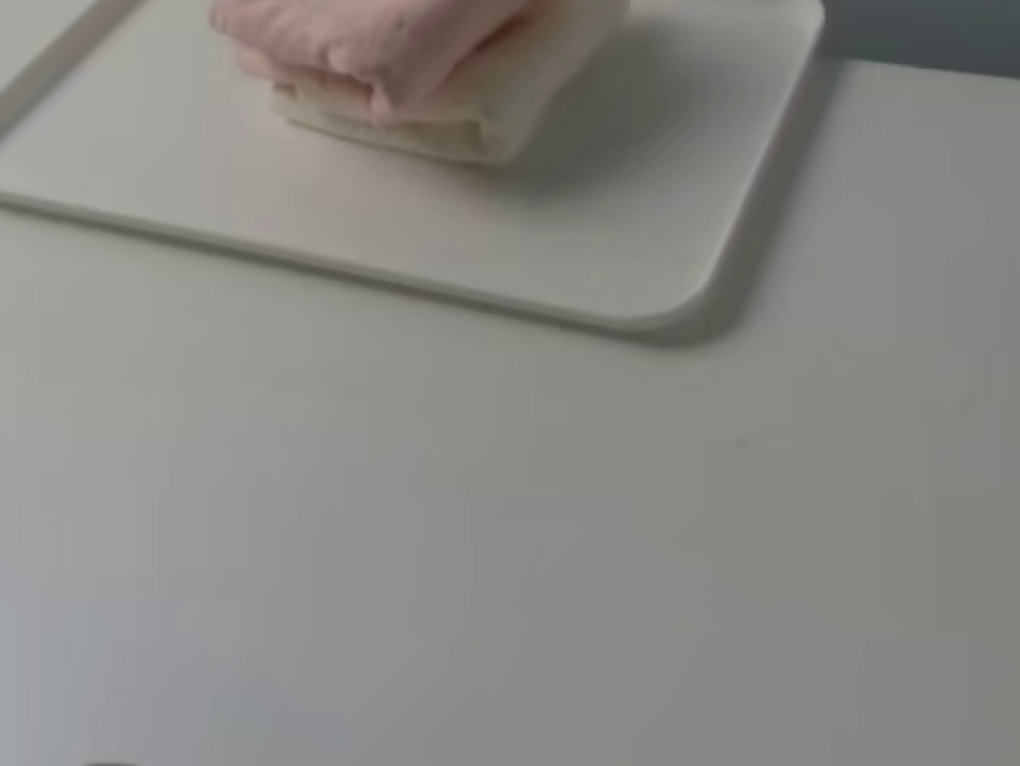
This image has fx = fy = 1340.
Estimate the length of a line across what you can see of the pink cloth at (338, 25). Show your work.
Real size: about 13.4 cm
Edge pixels: (215, 25), (512, 25)
Apparent size = 512 - 215 = 297 px
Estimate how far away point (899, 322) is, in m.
0.546
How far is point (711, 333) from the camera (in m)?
0.543
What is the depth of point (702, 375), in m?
0.529
